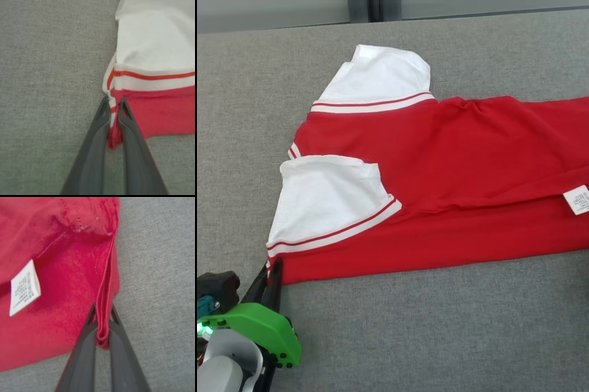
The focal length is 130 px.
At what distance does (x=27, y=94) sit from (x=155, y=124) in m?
0.099

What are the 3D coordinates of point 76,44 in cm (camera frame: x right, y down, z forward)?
(-1.9, -5.0, 12.5)

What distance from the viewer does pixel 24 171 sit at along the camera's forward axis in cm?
8.3

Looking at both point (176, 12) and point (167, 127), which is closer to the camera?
point (167, 127)

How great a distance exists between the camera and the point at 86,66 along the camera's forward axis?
115 millimetres

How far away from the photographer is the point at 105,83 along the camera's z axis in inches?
4.26

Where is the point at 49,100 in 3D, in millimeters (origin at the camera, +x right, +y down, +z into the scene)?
(-35, 2, 101)

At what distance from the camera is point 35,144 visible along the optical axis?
0.089 metres

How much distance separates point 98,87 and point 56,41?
6.1cm

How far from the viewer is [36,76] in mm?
107

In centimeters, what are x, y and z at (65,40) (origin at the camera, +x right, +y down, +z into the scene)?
(-3.0, -5.5, 12.6)

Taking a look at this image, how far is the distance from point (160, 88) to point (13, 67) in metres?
0.122

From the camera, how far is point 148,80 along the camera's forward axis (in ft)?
0.349

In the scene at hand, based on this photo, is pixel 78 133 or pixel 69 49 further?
pixel 69 49

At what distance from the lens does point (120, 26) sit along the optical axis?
132 mm

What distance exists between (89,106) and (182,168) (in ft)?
0.265

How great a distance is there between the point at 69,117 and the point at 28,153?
3.3cm

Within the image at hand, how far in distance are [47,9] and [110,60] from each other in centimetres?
9.5

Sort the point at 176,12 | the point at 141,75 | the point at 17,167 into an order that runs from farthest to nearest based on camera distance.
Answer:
the point at 176,12 > the point at 141,75 > the point at 17,167

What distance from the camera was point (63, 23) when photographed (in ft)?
0.447

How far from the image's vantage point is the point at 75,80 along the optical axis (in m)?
0.109

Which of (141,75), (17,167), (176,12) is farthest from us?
(176,12)
